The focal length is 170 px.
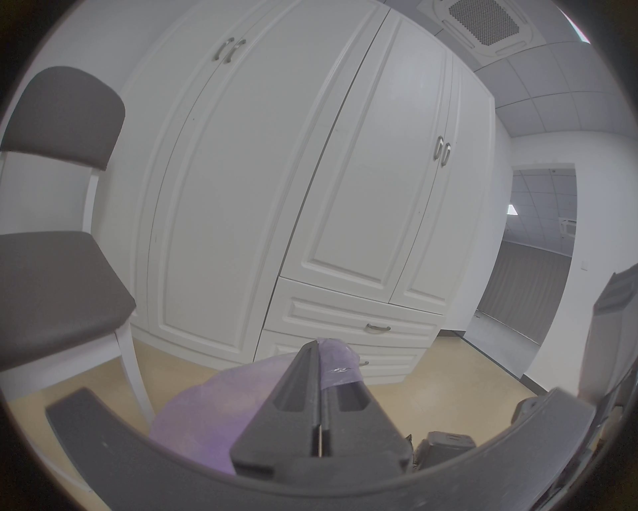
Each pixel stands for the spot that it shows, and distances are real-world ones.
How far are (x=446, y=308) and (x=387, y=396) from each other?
50.5cm

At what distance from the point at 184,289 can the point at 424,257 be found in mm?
814

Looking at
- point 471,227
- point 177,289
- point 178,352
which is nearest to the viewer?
point 177,289

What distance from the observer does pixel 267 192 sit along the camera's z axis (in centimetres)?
42.1

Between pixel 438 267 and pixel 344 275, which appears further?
pixel 438 267

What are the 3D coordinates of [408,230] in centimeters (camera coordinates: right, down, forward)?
(30.3, -8.6, 53.6)

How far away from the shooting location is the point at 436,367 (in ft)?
3.21

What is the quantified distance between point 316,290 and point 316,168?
13.64 inches

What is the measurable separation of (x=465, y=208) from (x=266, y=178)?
0.77 m

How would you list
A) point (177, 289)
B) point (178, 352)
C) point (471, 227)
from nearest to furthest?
point (177, 289)
point (178, 352)
point (471, 227)

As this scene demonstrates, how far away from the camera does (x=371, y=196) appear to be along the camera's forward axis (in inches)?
18.95

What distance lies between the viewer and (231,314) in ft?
1.56

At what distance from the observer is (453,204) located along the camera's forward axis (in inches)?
21.85

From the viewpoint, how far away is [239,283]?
0.46 meters

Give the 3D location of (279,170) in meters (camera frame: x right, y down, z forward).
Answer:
(-0.101, -0.223, 0.413)

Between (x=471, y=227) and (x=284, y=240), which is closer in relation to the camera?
(x=284, y=240)

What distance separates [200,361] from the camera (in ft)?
1.64

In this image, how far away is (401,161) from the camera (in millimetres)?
474

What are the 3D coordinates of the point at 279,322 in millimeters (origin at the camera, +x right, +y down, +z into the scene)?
(-121, 206, 510)

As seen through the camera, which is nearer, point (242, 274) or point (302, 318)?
point (242, 274)

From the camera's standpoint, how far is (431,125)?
461mm

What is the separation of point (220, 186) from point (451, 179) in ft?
2.58

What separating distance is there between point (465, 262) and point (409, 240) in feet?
1.27
